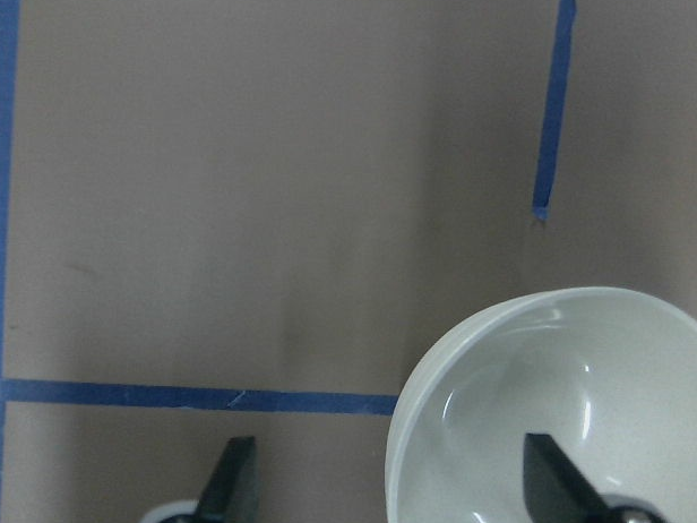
Measured in 3D, the distance from the spot at pixel [448, 40] to the spot at pixel [309, 462] is 22.7 centimetres.
The depth at the spot at pixel [89, 339] is 24.8 centimetres.
The camera's distance to the spot at pixel [552, 509] comes out to 12.8 centimetres.
In camera coordinates, the spot at pixel [570, 224] has a depth of 28.1 centimetres.
The distance between the lens and the spot at pixel [198, 480] is 26.2 centimetres.
The straight-line distance between the spot at pixel [89, 339] and the spot at pixel [37, 83] is 12.0 centimetres.
The spot at pixel [37, 83] has a depth from the camera of 23.7 centimetres.
Looking through the camera, the spot at pixel [309, 462] is about 27.0 centimetres away.
